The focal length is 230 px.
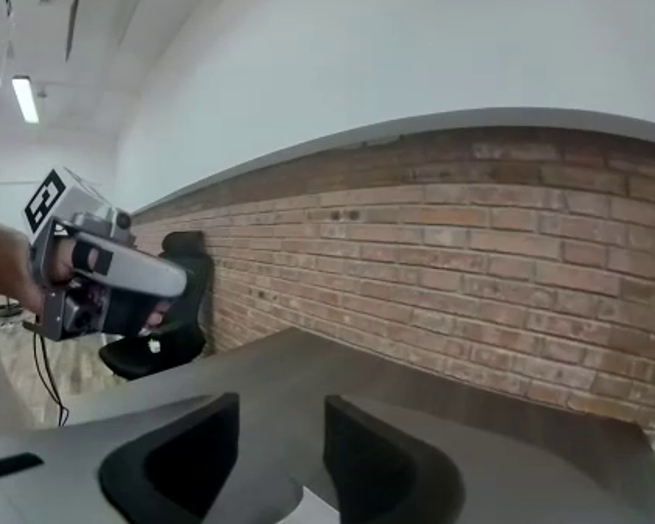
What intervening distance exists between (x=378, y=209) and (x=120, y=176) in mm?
3874

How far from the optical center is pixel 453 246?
608 mm

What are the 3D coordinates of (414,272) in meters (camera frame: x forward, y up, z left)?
(0.670, -0.029, -0.249)

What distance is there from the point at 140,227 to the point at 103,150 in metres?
1.76

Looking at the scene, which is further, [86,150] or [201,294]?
[86,150]

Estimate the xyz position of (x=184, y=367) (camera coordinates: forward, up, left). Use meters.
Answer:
(0.517, -0.288, 0.379)

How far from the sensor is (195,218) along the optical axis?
1438 mm

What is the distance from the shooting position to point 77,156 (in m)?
2.23

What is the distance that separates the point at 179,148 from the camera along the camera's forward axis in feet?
4.17

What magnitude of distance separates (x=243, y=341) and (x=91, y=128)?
426.2 cm

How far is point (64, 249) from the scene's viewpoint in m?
0.13

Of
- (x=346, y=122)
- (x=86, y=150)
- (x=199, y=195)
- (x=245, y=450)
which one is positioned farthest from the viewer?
(x=86, y=150)

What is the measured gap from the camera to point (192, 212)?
1467 mm

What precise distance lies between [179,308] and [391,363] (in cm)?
117.5

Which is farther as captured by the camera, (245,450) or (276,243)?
(276,243)

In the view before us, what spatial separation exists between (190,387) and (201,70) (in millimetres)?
1682

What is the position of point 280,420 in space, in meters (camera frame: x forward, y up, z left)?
(0.398, -0.315, 0.081)

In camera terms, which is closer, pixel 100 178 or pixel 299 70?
pixel 299 70

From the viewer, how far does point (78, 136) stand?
2.17 meters

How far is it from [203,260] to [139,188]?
156.4 centimetres

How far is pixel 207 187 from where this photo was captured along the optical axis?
1.32 metres

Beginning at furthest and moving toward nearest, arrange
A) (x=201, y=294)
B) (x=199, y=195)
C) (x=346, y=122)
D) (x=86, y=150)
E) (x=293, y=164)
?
(x=86, y=150), (x=199, y=195), (x=201, y=294), (x=293, y=164), (x=346, y=122)

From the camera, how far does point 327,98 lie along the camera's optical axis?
641 millimetres
